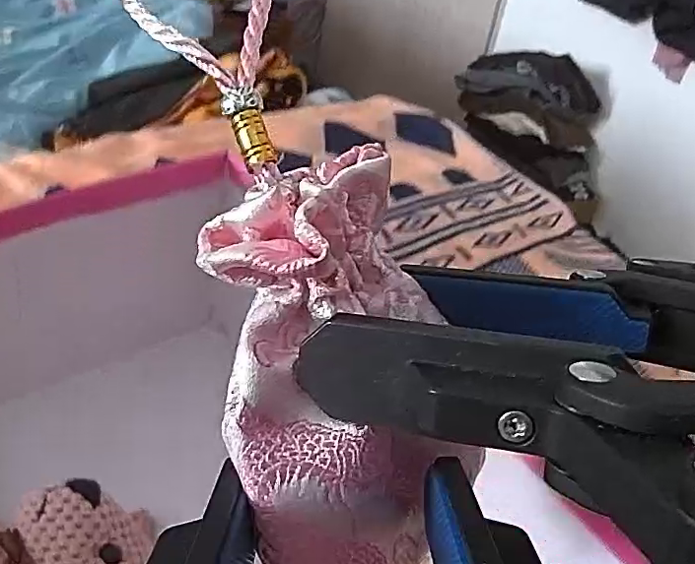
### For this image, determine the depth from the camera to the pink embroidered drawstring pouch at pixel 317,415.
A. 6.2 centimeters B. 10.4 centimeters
B

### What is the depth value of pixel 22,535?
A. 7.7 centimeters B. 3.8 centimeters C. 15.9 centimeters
C

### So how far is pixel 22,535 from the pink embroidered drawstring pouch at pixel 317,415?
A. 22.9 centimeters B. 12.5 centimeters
B

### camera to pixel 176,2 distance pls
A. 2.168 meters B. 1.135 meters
B

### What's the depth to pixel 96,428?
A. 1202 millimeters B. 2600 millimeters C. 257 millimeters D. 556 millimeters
C

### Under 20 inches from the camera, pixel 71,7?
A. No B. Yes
A

